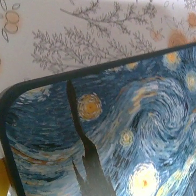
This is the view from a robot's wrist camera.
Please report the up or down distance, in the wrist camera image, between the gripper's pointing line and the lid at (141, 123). up: 6 mm
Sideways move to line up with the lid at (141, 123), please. right: 21 mm
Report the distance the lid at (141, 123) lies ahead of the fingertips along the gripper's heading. ~27 mm
